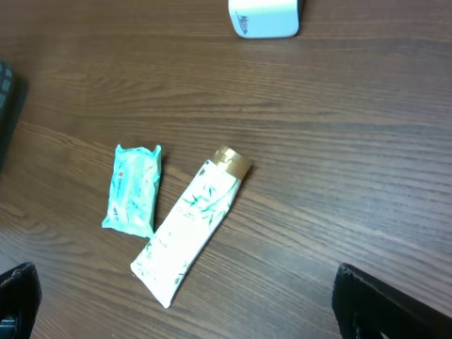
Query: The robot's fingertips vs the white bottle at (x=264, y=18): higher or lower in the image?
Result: Lower
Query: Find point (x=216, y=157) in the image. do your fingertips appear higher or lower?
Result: Lower
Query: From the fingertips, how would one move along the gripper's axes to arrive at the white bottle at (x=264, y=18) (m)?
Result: right 0.100, then up 0.084, then forward 0.368
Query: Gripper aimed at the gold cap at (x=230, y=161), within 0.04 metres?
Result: No
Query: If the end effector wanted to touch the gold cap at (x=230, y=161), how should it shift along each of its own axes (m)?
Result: right 0.052, then down 0.072, then forward 0.261
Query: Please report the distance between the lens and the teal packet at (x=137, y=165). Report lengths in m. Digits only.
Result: 0.432
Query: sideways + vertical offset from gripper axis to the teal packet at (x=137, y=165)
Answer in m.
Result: left 0.068, then down 0.105
